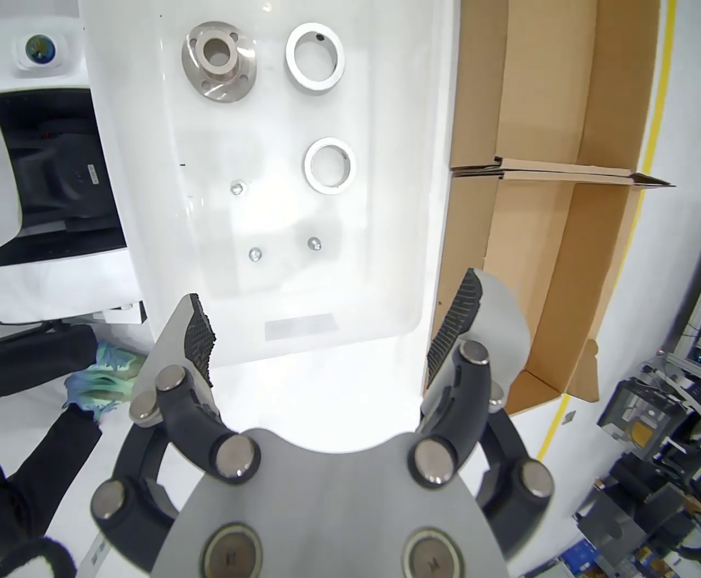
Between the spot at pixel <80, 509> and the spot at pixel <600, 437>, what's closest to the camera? the spot at pixel <80, 509>
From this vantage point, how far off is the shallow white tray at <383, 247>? 294mm
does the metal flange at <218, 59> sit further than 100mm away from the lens yes
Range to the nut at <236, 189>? 238mm
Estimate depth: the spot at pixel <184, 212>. 234mm
